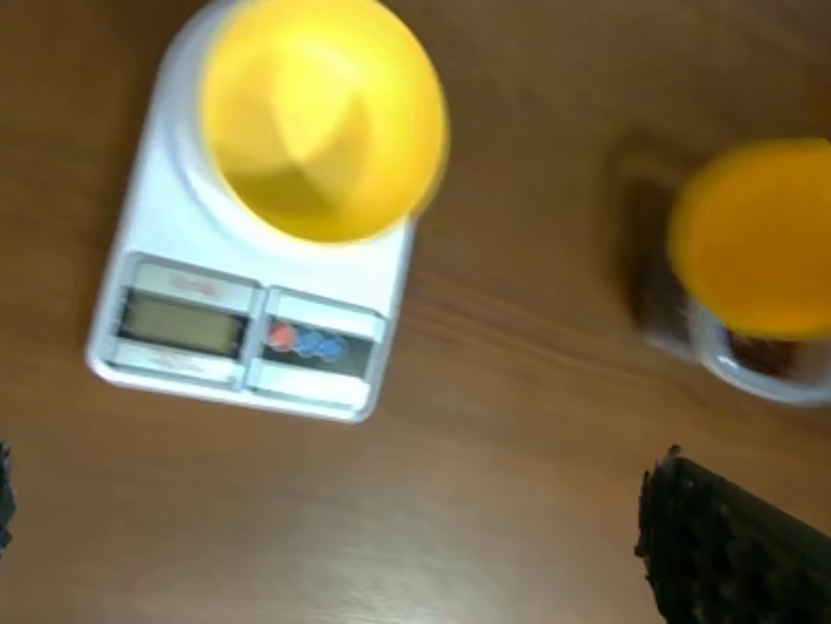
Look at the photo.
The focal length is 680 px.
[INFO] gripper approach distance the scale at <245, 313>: 22.8 cm
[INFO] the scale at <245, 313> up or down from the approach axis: down
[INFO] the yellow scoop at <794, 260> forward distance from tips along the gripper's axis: 14.1 cm
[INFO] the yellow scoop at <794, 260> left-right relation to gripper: right
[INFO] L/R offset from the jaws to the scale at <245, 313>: left 4.7 cm
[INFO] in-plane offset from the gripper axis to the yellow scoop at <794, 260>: right 16.1 cm, down 3.6 cm
